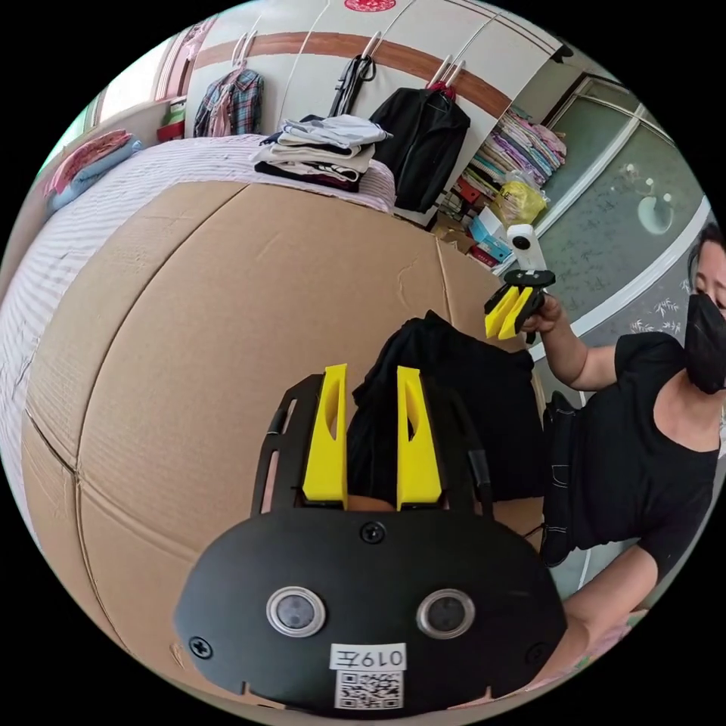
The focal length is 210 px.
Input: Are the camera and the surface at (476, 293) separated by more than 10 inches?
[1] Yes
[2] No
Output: 1
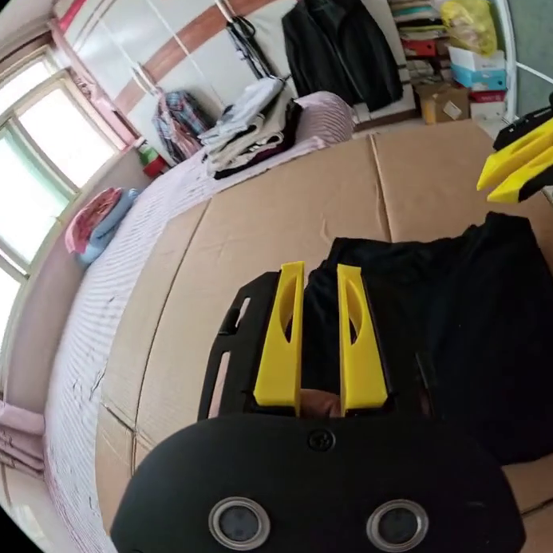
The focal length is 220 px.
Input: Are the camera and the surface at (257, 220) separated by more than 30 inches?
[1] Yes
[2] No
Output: 2
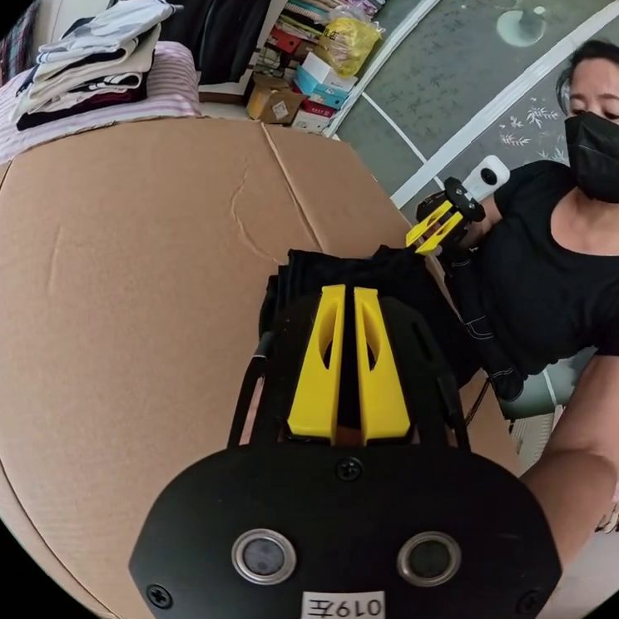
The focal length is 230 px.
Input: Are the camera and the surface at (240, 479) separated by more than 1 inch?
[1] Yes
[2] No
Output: 1
